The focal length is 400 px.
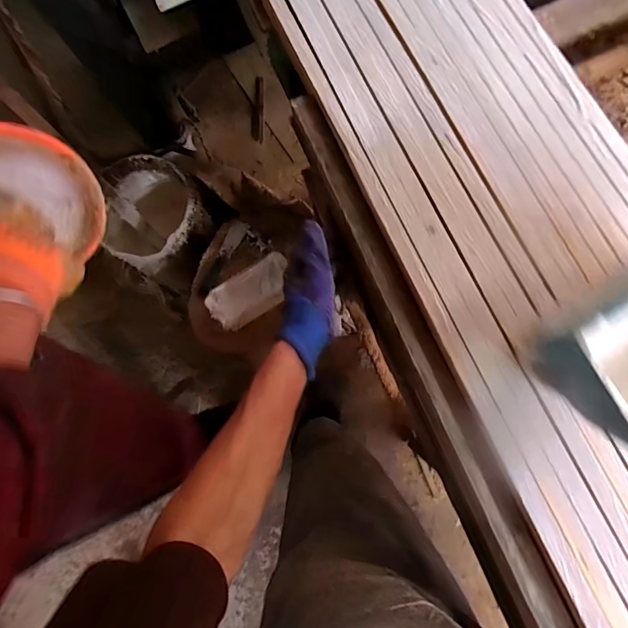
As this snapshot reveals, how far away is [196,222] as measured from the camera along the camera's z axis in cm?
105.1

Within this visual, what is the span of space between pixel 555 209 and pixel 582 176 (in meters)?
0.049

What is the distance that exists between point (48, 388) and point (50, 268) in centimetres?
13.4

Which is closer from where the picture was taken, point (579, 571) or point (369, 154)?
point (579, 571)

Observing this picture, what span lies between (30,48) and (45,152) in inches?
35.26

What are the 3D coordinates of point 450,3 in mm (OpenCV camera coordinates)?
(173, -393, 511)

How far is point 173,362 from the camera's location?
1372mm

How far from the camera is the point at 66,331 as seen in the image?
1301 millimetres

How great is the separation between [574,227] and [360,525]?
1.526ft

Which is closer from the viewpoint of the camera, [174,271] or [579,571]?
[579,571]

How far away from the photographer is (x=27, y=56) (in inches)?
45.32

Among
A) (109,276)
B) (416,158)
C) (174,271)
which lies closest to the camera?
(416,158)

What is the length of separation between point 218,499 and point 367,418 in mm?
945

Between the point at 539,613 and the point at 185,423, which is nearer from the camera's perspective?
the point at 539,613

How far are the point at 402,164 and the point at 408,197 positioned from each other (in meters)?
0.042

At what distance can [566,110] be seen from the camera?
45.6 centimetres

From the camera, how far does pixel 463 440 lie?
41.6 cm

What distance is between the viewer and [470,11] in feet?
1.658

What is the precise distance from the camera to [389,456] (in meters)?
1.229

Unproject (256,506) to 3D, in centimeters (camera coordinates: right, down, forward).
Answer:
(-5.3, 17.9, 37.7)

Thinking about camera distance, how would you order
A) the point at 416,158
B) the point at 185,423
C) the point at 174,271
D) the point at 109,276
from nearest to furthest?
the point at 416,158, the point at 185,423, the point at 174,271, the point at 109,276

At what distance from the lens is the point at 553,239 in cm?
42.3

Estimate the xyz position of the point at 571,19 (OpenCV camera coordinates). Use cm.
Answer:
(35.8, -40.9, 56.0)
